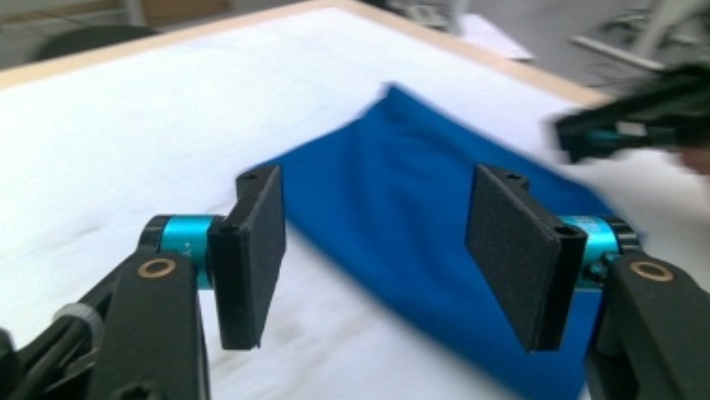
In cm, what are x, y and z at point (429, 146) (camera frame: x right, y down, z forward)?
(5.9, -4.3, 32.3)

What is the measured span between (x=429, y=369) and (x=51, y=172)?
0.897ft

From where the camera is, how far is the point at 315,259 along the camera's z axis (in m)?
0.239

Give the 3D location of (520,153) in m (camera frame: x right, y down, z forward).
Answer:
(0.134, -0.038, 0.332)

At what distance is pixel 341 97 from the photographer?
38.4 cm

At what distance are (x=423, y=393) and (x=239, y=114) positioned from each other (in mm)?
260

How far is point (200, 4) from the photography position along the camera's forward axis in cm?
215.7

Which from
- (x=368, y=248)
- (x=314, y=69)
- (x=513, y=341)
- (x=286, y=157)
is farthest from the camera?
(x=314, y=69)

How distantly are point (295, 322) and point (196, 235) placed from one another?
139 millimetres

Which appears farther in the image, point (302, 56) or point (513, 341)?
point (302, 56)

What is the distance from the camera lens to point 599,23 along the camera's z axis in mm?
2838

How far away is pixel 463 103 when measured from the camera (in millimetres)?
401

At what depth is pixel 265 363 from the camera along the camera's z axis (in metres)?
0.191

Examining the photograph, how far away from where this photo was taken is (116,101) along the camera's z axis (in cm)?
33.9

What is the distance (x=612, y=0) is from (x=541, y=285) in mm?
4063

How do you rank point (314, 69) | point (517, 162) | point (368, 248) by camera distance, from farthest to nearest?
point (314, 69), point (517, 162), point (368, 248)

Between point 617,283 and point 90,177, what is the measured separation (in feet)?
0.989

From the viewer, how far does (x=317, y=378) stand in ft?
0.619

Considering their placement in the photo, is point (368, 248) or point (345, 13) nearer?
point (368, 248)

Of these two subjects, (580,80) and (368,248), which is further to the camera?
(580,80)

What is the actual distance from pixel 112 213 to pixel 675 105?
356mm

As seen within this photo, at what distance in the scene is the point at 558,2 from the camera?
3.123 m

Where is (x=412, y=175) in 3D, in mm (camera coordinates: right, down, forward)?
(42, -18, 298)
